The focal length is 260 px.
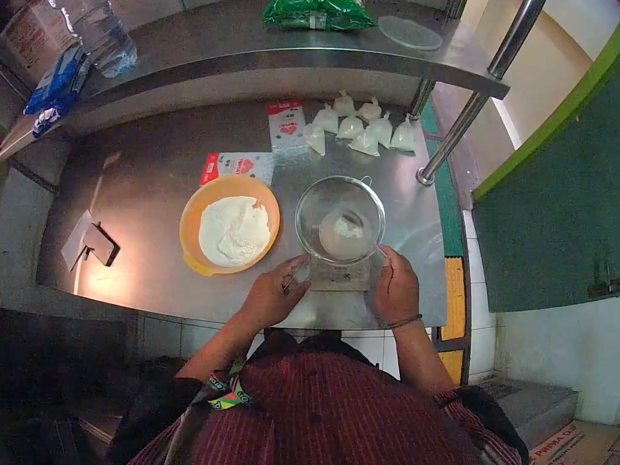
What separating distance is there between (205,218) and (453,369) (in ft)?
4.87

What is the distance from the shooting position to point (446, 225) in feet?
4.69

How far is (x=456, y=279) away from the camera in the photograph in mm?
1316

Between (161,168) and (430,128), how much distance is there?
1771 mm

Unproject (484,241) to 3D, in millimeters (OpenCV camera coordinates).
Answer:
(1066, 47, 1325)

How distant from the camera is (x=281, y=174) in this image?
0.68 m

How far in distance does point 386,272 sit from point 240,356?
278 millimetres

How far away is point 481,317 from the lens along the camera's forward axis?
1.23m

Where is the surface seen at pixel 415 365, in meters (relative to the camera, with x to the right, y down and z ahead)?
(0.183, 0.226, 0.375)

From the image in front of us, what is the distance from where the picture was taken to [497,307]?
1207mm

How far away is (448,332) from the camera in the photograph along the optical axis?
4.045 feet

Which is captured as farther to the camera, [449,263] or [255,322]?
[449,263]

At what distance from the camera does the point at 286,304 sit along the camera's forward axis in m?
0.45

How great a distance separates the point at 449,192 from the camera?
150.1 cm

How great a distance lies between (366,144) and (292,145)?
204mm

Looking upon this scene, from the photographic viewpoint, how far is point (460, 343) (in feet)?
4.03

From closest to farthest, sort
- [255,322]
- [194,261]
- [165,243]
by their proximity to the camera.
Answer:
[255,322], [194,261], [165,243]

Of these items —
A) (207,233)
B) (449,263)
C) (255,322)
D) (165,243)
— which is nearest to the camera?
(255,322)

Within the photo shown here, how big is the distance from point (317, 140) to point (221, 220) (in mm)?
327

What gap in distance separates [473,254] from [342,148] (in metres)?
1.19

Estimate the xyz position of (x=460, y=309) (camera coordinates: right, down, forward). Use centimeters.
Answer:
(87.7, 43.7, 126.8)
